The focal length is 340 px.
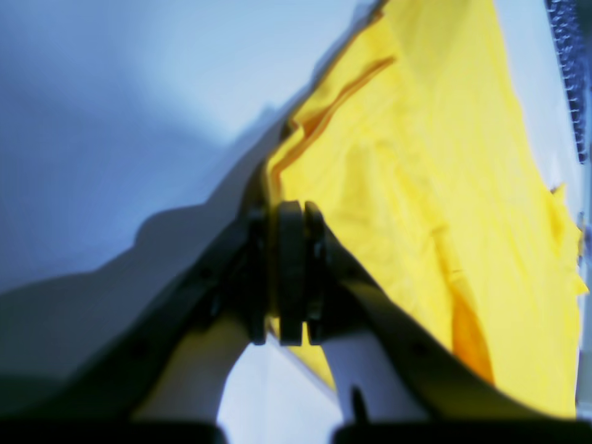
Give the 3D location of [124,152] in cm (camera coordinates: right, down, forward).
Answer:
(-5.6, -2.3, 10.7)

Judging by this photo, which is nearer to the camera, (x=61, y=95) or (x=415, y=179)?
(x=61, y=95)

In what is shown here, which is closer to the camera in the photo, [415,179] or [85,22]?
[85,22]

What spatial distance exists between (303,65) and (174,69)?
0.067 meters

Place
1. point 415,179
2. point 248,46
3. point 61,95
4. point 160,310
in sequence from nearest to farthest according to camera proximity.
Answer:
1. point 160,310
2. point 61,95
3. point 248,46
4. point 415,179

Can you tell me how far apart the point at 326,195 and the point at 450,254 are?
129mm

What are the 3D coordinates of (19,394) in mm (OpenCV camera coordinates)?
(-75, 47, 85)

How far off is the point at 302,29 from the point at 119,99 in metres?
0.097

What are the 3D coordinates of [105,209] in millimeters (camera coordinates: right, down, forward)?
(-60, -4, 102)

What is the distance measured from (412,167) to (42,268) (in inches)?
7.73

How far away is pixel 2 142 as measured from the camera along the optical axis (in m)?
0.086

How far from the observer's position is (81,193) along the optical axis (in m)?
0.098

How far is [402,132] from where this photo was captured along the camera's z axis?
0.686 ft

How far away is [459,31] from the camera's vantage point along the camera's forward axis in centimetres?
26.5

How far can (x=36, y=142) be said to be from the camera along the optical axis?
0.091m

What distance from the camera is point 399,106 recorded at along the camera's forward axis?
20.8 cm

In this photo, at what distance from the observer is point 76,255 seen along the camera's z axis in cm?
9.6

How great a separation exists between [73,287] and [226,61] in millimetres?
99

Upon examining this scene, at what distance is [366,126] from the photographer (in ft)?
0.603

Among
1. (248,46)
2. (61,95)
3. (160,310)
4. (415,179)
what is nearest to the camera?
(160,310)

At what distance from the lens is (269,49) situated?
147 mm
